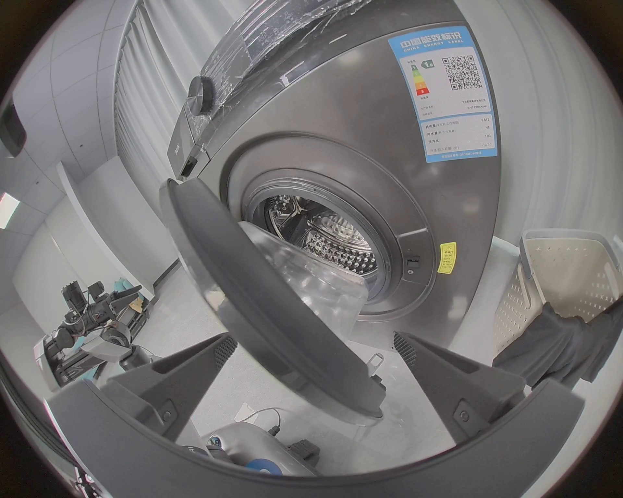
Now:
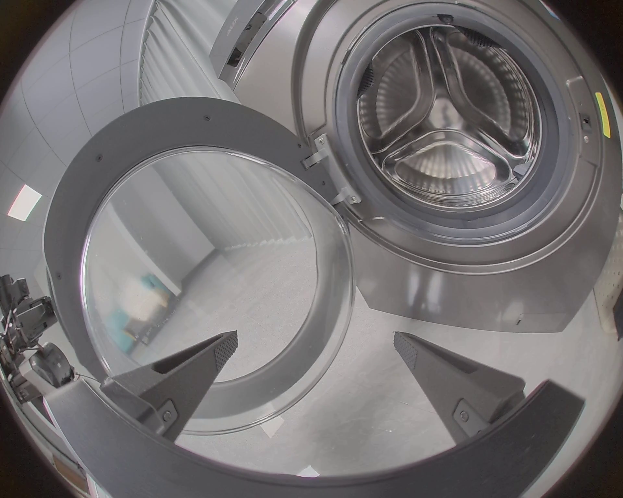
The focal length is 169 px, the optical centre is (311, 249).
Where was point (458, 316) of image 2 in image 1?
[351, 334]
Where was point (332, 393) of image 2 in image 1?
[273, 380]
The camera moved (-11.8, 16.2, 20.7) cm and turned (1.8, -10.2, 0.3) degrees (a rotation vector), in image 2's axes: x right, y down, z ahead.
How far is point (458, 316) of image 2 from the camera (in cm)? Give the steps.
Same point in image 1: (351, 334)
Lens distortion: too large to triangulate
Depth by eye ~ 31.9 cm
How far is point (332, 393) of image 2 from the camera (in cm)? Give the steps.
Same point in image 1: (273, 380)
Lens distortion: too large to triangulate
Depth by eye ~ 40.2 cm
